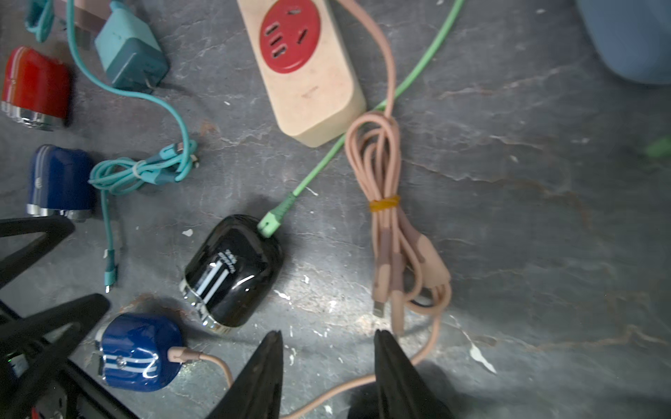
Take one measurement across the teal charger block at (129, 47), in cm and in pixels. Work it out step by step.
Actual size ≈ 4.5 cm
Opposite edges: (101, 62), (153, 35)
Apparent size = √((153 - 101)² + (62 - 35)²) = 59 px
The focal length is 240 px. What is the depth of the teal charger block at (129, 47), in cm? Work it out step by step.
Distance = focal length · actual size / apparent size = 240 · 4.5 / 59 = 18.3 cm
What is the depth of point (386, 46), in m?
0.107
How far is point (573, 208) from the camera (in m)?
0.113
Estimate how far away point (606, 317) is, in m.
0.110
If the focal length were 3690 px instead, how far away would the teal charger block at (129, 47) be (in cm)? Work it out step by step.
Distance = focal length · actual size / apparent size = 3690 · 4.5 / 59 = 281.4 cm
